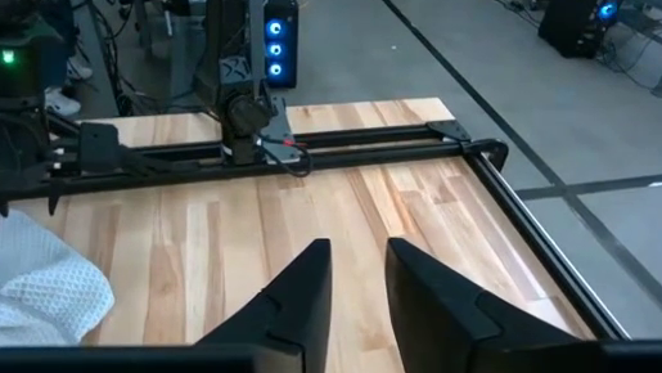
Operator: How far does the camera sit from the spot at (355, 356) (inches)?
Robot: 17.1 in.
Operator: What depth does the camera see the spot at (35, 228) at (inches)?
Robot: 20.1 in.
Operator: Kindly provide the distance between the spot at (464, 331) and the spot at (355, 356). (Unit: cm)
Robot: 40.5 cm.
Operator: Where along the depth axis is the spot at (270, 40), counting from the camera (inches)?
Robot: 89.6 in.
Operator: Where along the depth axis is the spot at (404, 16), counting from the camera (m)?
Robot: 3.636 m.
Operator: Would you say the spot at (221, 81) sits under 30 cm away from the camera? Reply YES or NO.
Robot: NO.
